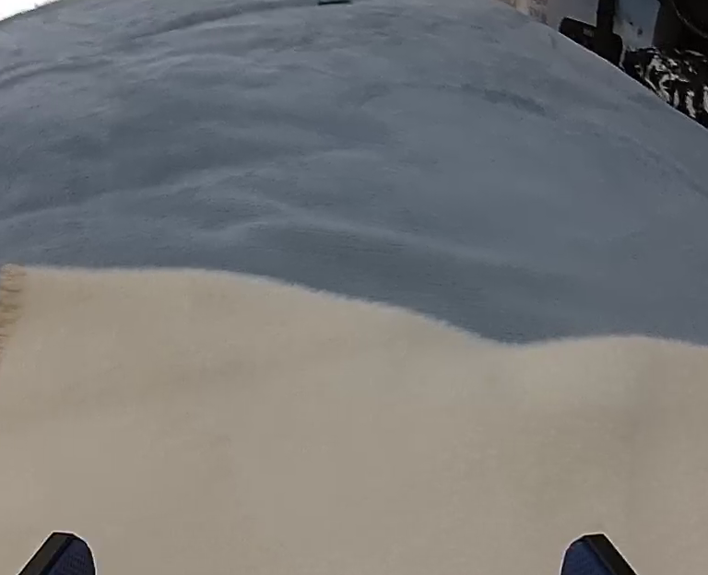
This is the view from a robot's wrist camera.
[request] Find the depth of the blue bedspread at (232, 144). (in cm) A rough figure will do. Spell it out.
[reply] forty-two centimetres
[request] Find the depth of the point at (78, 212). (in cm) A rough figure will do. Spell it out.
[reply] thirty-seven centimetres
[request] Find the depth of the cream fluffy sweater at (288, 457). (in cm) A rough figure will do. Spell it out.
[reply] twenty-two centimetres
[request] Find the depth of the point at (342, 140). (in cm) A rough figure will do. Spell it out.
[reply] forty-two centimetres
[request] Find the depth of the point at (628, 24). (in cm) A rough figure will do. Spell it out.
[reply] eighty-six centimetres
